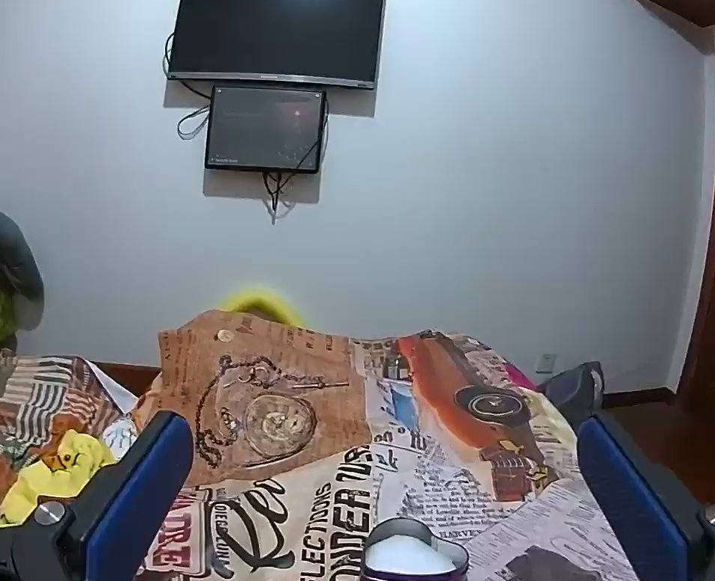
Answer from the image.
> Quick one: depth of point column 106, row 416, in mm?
927
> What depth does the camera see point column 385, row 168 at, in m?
1.605
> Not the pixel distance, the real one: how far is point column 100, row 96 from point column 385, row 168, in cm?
111.0
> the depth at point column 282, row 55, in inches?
55.1
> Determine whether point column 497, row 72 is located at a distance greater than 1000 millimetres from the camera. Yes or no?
Yes
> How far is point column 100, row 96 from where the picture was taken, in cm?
139.3
